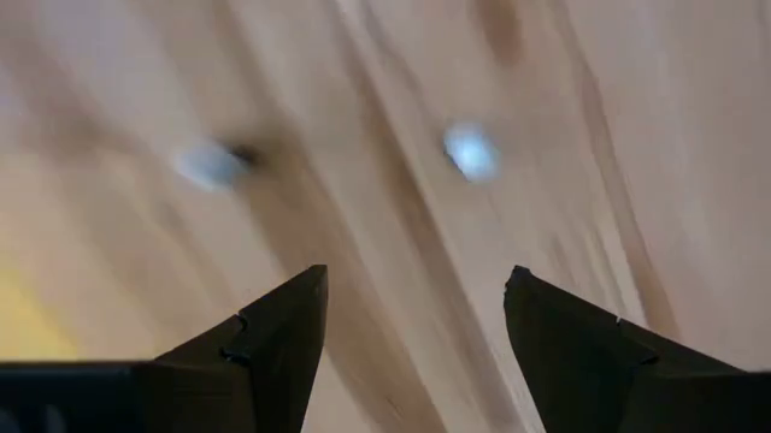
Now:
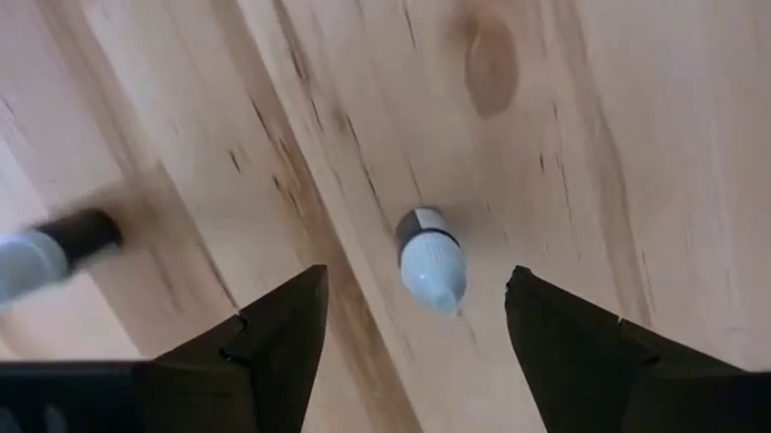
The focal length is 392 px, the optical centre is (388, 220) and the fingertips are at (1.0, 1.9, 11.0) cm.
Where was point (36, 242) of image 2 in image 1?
[210, 156]
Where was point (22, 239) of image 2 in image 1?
[201, 153]
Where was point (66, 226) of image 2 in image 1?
[226, 147]
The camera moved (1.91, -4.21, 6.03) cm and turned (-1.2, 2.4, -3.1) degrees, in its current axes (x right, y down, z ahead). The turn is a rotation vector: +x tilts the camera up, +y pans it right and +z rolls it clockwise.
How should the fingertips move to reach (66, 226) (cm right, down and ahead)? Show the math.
In image 1: (226, 147)
Lens distortion: small
Corrected for the turn = (226, 147) rotated by (1.2, -2.4, 3.1) degrees = (210, 128)
Parallax in x = 210 - 66 = 144 px
Pixels from centre = 210 - 388 = -178 px
Depth = (focal length × move right - pixels from centre × move ahead) / parallax = (392 × 1.91 - (-178) × 6.03) / 144 = (748.72 - (-1073.34)) / 144 = 1822.06 / 144 = 12.7 cm
Right of the camera ≈ -10.6 cm
Down from the camera ≈ 0.2 cm
Offset = (right, down, depth) - fingertips = (-10.6, 0.2, 12.7) - (1.0, 1.9, 11.0) = (-11.6, -1.7, 1.7) cm
Between the fingers? no
